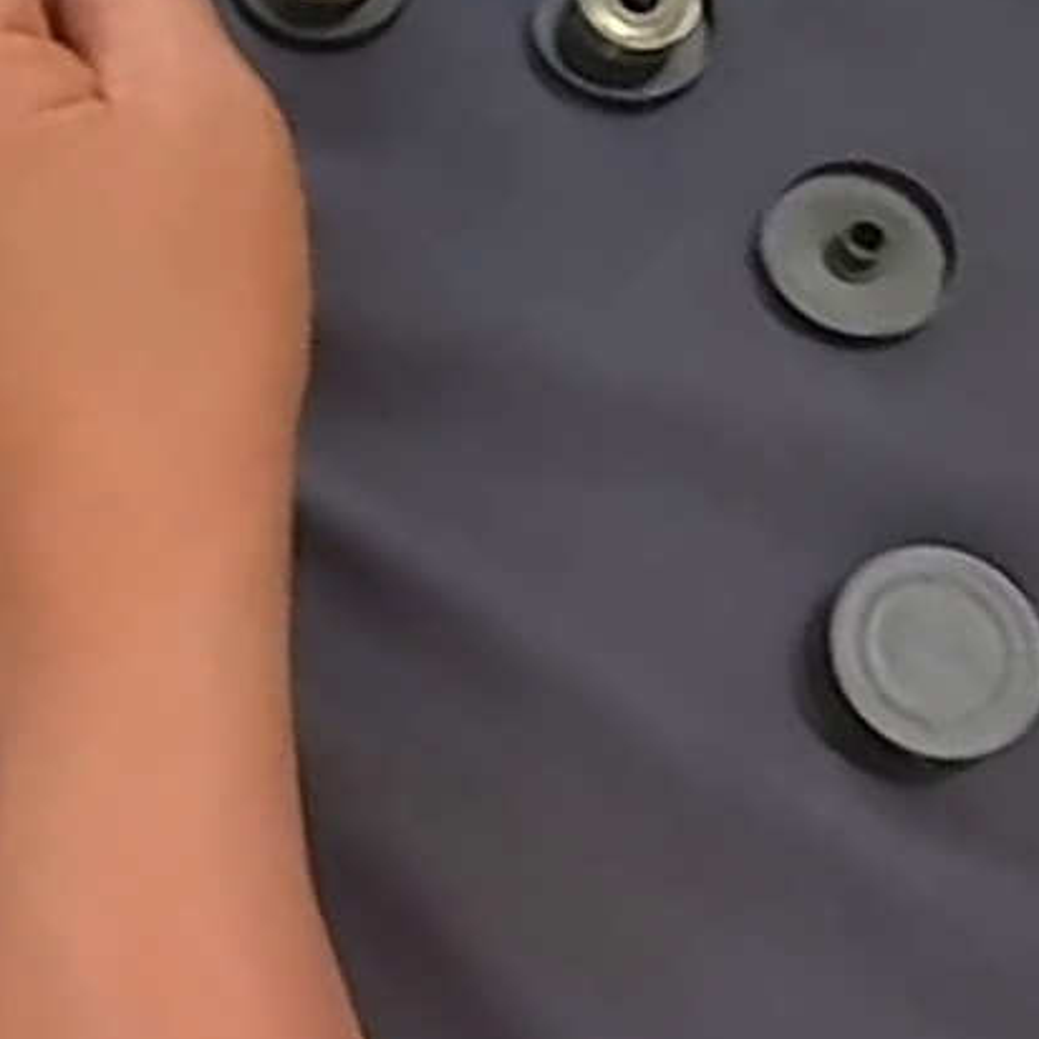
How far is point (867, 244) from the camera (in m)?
0.30
